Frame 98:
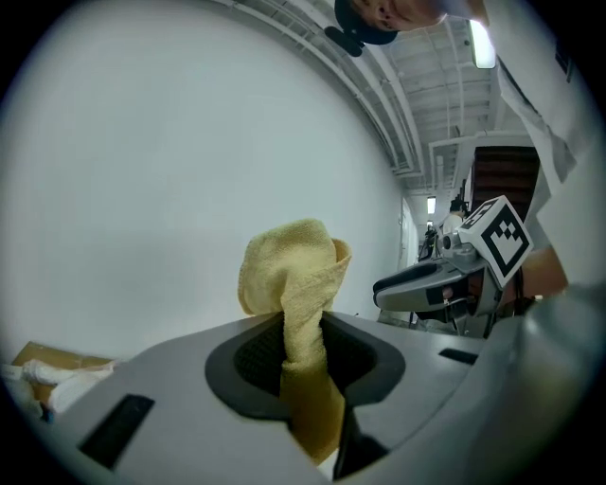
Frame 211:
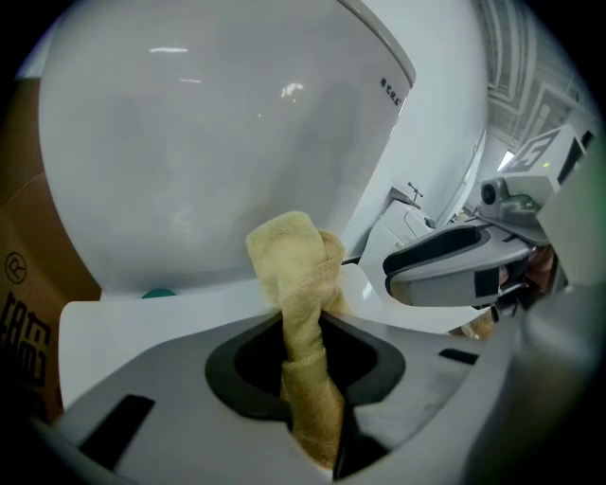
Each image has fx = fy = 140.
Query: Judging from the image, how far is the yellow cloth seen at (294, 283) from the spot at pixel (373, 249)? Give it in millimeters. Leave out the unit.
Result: 692
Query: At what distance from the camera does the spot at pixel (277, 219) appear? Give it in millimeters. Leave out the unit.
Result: 105
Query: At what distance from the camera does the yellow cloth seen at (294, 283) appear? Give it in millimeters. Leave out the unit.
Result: 91
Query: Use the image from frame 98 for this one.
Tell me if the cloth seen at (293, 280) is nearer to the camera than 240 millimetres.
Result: Yes.
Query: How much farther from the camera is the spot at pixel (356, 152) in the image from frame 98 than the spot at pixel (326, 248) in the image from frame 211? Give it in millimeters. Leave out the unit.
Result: 1009
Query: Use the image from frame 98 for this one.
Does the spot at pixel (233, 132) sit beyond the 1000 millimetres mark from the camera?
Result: No.
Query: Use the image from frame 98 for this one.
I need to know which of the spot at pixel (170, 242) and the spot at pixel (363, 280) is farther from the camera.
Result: spot at pixel (363, 280)
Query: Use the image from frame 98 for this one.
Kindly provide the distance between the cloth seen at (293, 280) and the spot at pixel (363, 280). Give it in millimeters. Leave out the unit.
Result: 1392
